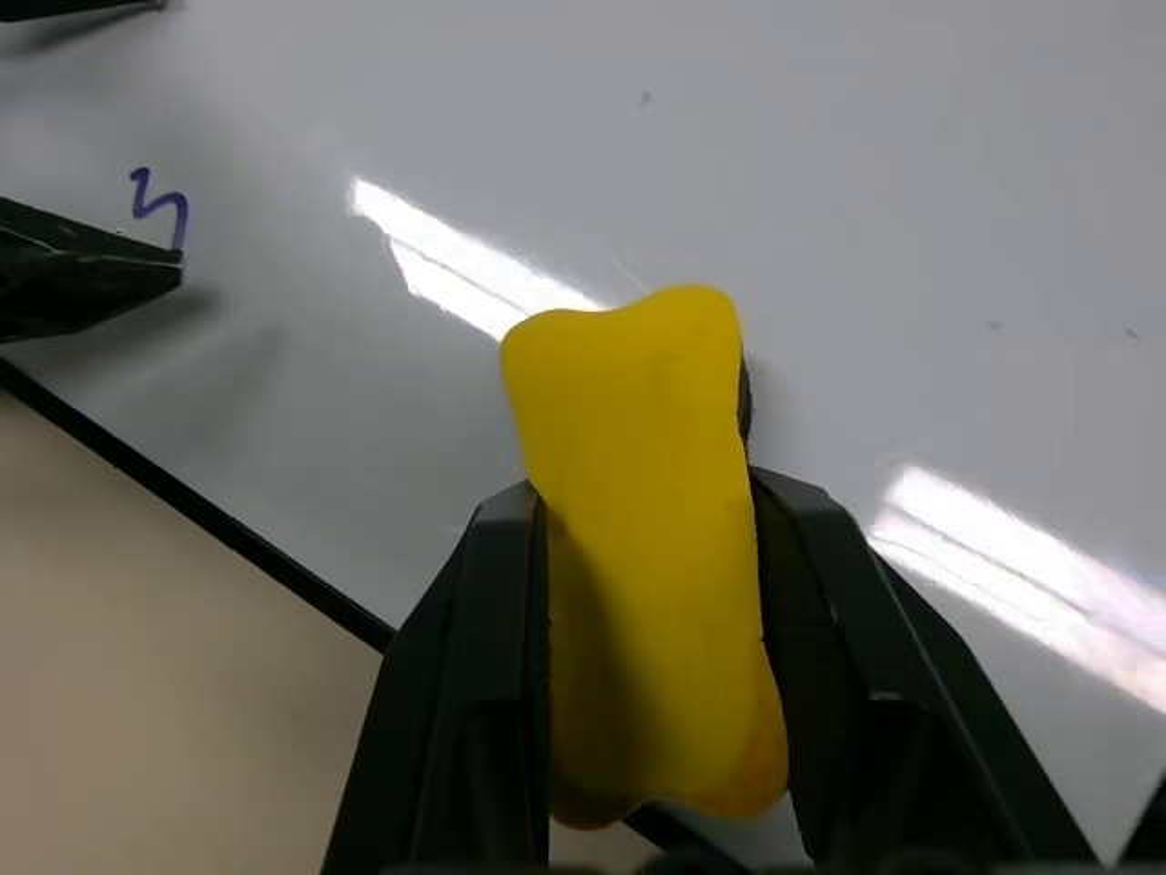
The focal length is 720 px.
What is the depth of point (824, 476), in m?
0.112
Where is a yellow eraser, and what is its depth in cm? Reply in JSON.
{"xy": [642, 549], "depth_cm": 8.8}
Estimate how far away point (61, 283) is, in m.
0.109
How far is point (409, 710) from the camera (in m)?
0.064
